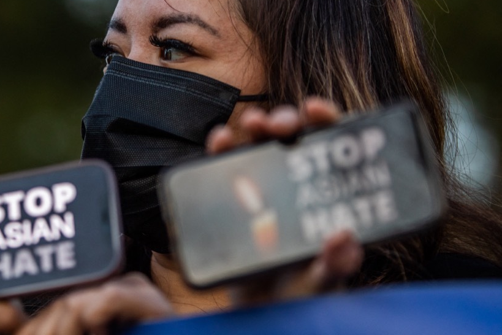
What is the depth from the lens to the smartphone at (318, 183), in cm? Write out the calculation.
Opposite edges: (169, 234), (436, 158)
Physical size across the view ≈ 15.8 cm
Size in the image = sqrt((436 - 169)^2 + (234 - 158)^2) = 278 px
Focal length ≈ 2270 px
Depth = focal length * physical size / size in the image = 2270 * 15.8 / 278 = 129.0 cm
